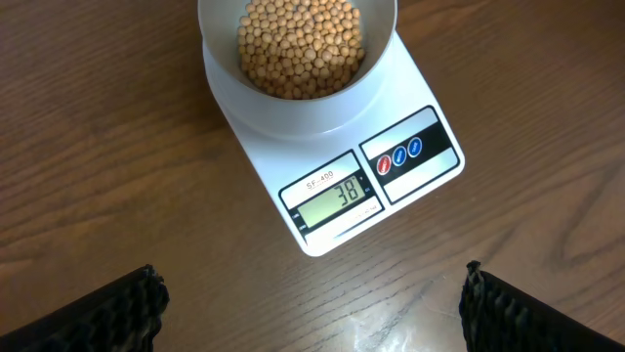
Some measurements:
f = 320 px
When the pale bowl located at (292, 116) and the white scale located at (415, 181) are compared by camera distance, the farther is the white scale.
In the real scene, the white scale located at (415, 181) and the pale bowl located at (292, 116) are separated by 113 mm, point to point.
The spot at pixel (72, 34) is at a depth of 268 mm.
